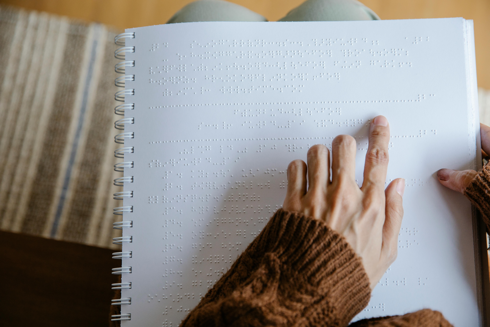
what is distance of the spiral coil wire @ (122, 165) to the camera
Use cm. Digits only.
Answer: 30.9
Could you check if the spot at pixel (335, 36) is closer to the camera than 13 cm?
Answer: No.
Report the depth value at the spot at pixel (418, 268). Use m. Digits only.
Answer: 0.298
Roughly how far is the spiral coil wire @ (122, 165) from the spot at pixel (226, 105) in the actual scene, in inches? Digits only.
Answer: 4.1
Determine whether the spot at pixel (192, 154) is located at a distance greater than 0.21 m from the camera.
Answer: Yes.
